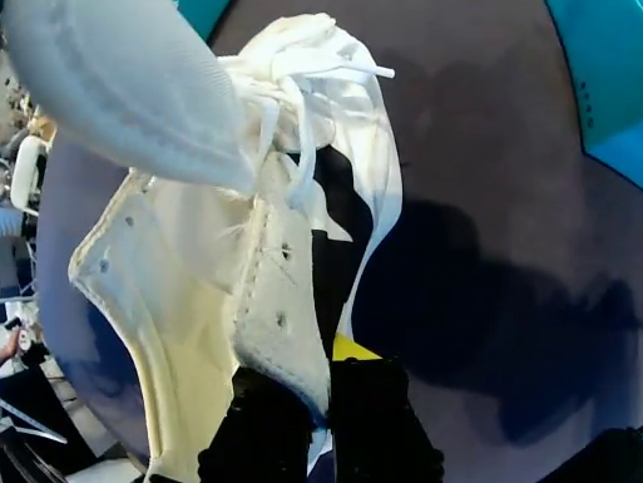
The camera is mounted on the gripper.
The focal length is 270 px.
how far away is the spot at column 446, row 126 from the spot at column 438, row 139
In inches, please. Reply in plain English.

The segment joining the spot at column 438, row 139 and the spot at column 446, row 126 has a length of 0.6 in.

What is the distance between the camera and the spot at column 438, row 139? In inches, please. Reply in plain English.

Measured from the camera, the spot at column 438, row 139 is 6.8 in away.

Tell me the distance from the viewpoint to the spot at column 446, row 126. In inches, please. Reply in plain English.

The image puts the spot at column 446, row 126 at a depth of 6.7 in.

